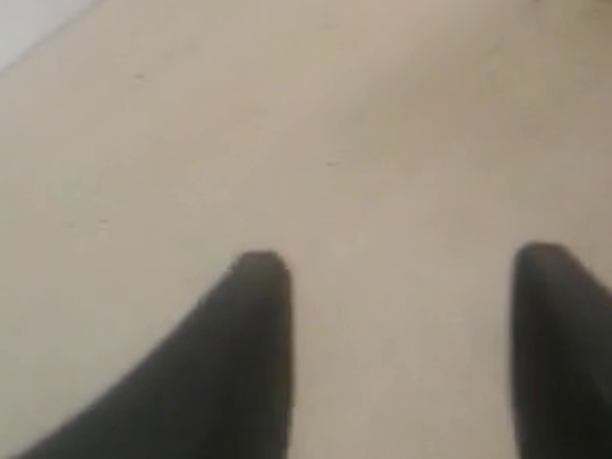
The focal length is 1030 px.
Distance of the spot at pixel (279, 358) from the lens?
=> 10.7cm
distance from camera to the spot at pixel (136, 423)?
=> 8.1cm
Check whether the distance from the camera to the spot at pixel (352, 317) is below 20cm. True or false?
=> False
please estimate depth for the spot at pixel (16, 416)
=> 37.4cm
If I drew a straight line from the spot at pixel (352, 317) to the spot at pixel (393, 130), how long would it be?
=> 6.9cm
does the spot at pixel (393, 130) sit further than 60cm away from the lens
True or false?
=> False
